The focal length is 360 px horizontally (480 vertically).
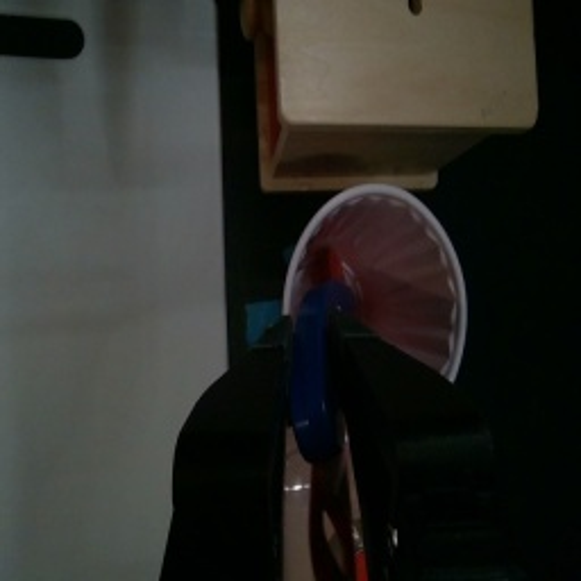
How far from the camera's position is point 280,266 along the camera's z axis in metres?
0.271

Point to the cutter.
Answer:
(314, 346)

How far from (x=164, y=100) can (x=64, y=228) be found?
97 millimetres

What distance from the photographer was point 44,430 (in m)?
0.232

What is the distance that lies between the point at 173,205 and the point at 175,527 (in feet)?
0.706

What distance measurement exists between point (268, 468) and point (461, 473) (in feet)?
0.127

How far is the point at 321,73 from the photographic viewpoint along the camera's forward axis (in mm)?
177

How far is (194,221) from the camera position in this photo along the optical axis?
26.0 centimetres

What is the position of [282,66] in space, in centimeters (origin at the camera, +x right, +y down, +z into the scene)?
(-0.5, -8.2, 17.4)

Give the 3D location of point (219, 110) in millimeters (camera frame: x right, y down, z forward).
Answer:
(-56, -101, 269)

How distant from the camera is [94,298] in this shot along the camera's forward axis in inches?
9.60

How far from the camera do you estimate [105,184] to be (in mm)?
250

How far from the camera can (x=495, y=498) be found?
7.1 cm

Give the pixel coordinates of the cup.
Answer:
[391, 268]

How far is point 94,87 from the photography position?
0.827 feet

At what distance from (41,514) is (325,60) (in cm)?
27.1
